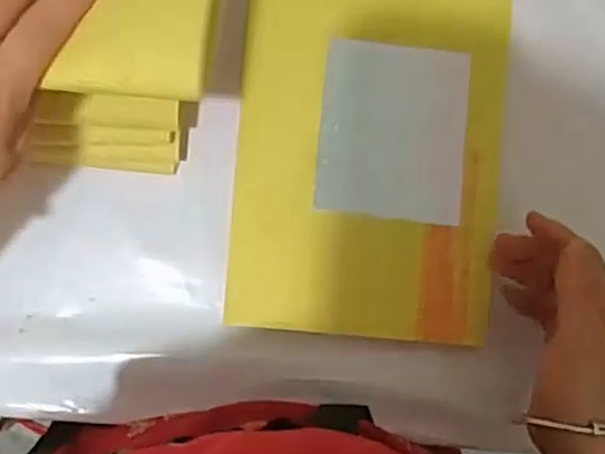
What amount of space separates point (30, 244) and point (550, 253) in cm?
29.8

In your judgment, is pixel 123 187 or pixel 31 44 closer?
pixel 31 44

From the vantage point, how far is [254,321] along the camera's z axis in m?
0.422

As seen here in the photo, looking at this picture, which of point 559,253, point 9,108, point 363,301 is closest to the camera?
point 9,108

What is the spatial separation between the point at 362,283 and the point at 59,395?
19.4 cm

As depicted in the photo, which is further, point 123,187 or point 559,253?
point 123,187

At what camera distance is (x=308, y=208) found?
1.410 ft

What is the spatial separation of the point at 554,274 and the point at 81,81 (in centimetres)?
26.3

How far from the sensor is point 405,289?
0.432m

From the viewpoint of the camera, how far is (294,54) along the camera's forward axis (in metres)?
0.432

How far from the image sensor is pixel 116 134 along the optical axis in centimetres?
40.5

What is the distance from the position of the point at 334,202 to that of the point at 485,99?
11.0cm

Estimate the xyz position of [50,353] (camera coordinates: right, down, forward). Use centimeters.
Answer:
(-15.1, 7.6, 42.4)

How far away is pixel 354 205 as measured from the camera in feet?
1.414

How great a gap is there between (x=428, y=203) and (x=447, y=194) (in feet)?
0.045

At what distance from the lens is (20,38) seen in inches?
11.78

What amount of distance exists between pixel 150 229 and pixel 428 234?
0.168 metres

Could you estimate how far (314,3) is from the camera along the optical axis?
0.427 meters

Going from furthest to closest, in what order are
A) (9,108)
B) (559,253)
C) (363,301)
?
(363,301) > (559,253) > (9,108)

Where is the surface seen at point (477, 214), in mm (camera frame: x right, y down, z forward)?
(105, -7, 439)

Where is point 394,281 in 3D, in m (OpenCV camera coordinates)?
(0.055, 0.033, 0.431)

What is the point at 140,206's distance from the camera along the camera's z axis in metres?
0.438

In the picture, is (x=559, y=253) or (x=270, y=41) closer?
(x=559, y=253)
